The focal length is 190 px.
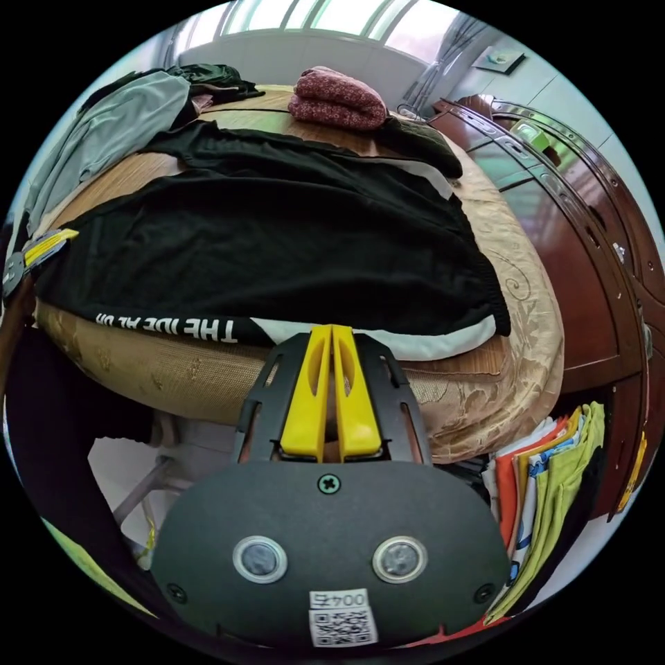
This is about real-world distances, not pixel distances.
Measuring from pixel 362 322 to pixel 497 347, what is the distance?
11.26 inches

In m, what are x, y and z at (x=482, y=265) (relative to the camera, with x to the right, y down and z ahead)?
(0.307, -0.147, 0.310)

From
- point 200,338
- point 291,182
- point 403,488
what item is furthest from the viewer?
point 291,182

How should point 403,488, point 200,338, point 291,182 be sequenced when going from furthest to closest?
1. point 291,182
2. point 200,338
3. point 403,488

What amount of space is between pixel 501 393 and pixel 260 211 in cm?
50.8

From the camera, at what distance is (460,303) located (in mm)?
271

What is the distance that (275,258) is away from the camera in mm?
215

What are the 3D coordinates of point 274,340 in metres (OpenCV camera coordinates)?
(-0.054, 0.003, 0.177)

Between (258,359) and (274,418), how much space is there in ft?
0.414

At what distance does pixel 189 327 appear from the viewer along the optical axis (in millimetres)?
159

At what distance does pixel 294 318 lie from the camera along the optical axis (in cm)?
20.2

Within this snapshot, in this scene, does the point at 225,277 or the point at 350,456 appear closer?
the point at 350,456

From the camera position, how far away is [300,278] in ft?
0.698

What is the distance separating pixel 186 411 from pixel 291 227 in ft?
0.897

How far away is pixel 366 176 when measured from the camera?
340 mm

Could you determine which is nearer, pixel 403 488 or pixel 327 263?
pixel 403 488

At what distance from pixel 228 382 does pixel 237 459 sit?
5.59 inches

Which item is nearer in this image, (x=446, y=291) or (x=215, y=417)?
(x=215, y=417)

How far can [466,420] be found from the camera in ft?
0.897

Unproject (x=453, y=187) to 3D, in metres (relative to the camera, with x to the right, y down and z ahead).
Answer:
(0.447, -0.554, 0.502)

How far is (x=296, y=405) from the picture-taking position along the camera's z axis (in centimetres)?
7.3

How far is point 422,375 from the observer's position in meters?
0.237

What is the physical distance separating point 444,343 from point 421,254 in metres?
0.151
